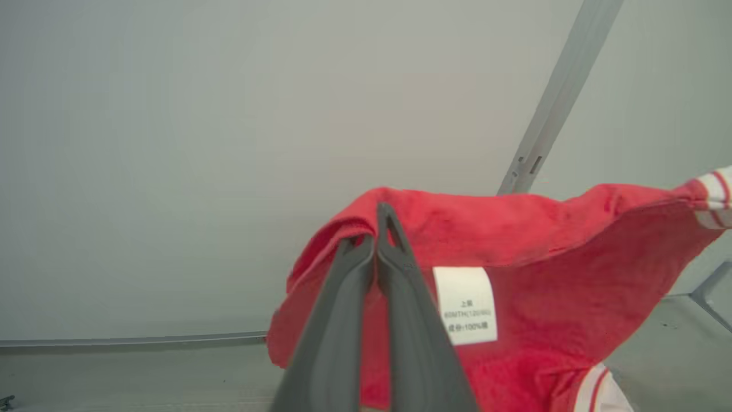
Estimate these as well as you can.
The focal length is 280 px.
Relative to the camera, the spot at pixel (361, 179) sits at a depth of 37.4 centimeters.
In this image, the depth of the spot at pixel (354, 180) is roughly 37.5 centimeters.
